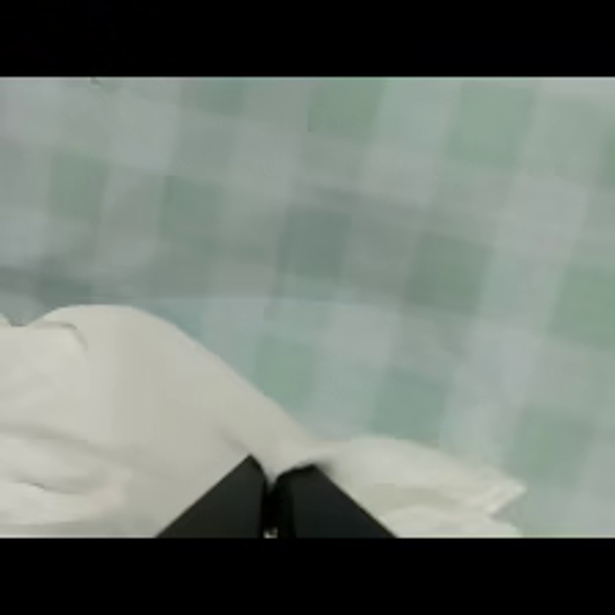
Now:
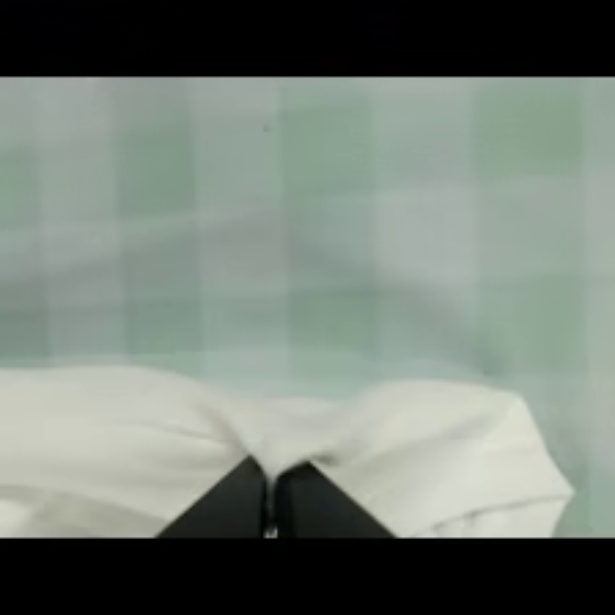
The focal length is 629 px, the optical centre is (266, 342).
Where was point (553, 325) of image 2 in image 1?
out of view
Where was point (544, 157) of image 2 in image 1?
out of view
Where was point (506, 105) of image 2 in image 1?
out of view
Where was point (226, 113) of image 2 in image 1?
out of view
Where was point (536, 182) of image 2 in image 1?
out of view
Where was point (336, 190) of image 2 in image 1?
out of view
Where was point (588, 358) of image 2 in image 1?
out of view
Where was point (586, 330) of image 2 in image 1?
out of view
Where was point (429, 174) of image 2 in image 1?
out of view
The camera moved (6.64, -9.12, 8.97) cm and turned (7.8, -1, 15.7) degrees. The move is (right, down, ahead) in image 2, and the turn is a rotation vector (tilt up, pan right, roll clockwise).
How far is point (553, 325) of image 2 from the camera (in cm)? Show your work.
Same point in image 1: out of view, so can't triangulate
Depth by eye: about 24.6 cm
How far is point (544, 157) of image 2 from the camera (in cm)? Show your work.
Same point in image 1: out of view, so can't triangulate
Depth by eye: about 24.6 cm
